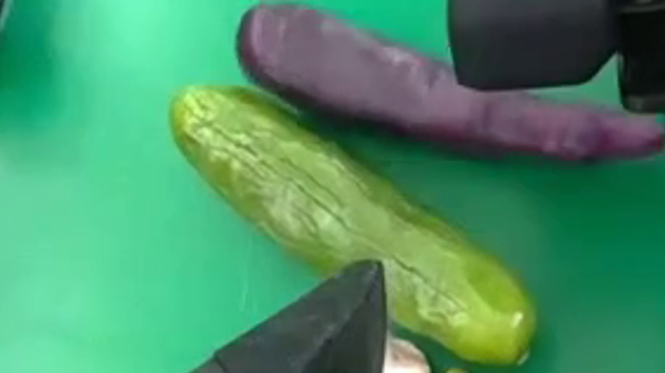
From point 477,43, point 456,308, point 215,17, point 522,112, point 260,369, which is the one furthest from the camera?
point 215,17

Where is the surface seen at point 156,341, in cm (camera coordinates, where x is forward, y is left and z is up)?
(31.0, 6.5, -5.9)

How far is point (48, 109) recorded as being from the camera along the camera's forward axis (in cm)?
37.5

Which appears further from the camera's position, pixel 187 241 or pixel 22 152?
pixel 22 152

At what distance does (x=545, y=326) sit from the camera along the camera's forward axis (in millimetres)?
257

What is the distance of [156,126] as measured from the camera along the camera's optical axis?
1.148 ft

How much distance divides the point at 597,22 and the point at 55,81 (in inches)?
11.37

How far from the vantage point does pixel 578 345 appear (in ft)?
0.82

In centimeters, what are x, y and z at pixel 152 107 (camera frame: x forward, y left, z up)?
(35.5, 7.7, 3.5)

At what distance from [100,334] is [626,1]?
24.2cm

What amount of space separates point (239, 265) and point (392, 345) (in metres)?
0.08

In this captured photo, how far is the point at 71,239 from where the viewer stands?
0.34m

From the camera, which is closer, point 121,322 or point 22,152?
point 121,322

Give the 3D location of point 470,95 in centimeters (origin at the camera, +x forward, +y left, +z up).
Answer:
(27.3, -5.0, 3.3)

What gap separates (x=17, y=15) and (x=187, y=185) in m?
0.15

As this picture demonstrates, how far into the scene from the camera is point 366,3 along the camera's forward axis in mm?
335

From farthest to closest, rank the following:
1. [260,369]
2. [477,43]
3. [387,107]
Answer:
1. [387,107]
2. [477,43]
3. [260,369]

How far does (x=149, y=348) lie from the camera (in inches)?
12.19

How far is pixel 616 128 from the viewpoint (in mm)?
251

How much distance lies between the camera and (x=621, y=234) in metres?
0.26

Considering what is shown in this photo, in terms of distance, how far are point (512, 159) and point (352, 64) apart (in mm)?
71

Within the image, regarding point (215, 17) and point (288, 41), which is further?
point (215, 17)
